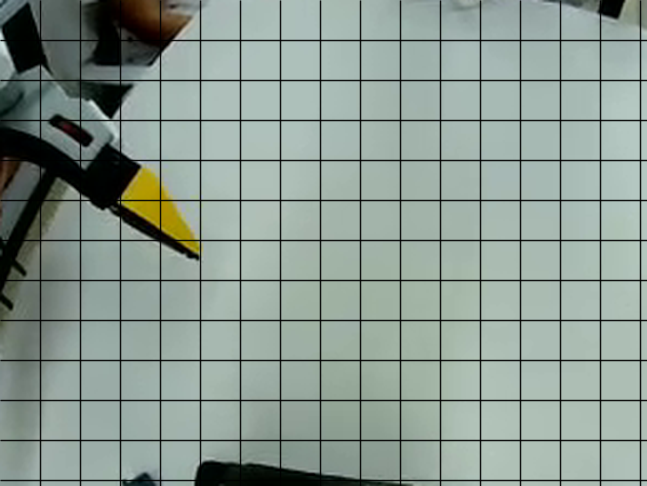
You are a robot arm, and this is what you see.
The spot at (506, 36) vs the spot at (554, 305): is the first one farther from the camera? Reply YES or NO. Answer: YES
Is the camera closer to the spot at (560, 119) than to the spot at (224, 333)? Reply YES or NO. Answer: NO
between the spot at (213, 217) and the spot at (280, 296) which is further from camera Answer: spot at (213, 217)
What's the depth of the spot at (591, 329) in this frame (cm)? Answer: 20.9
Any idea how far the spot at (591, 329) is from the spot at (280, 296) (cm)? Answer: 16.5
